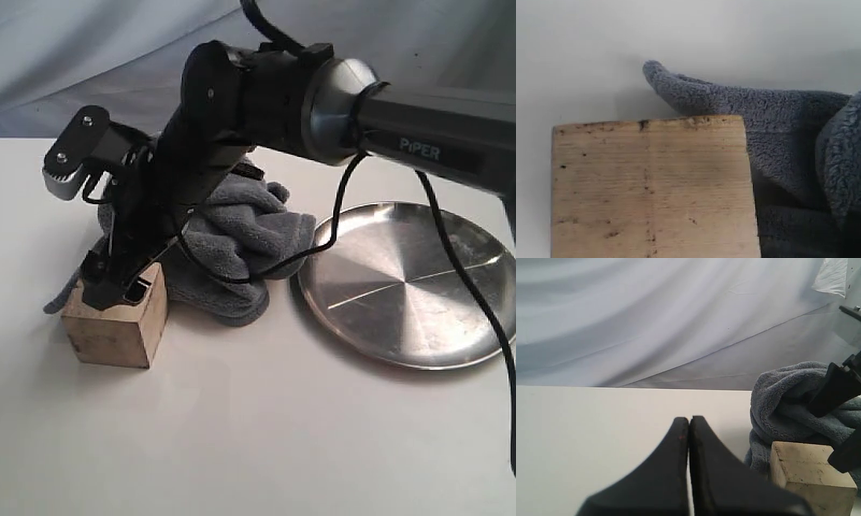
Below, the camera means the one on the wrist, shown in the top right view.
the towel at <803, 149> lateral offset from the fingertips ... 7 centimeters to the right
the towel at <803, 149> camera distance ... 20 centimeters
the cube at <654, 220> approach depth from the jaw tips ... 3 centimeters
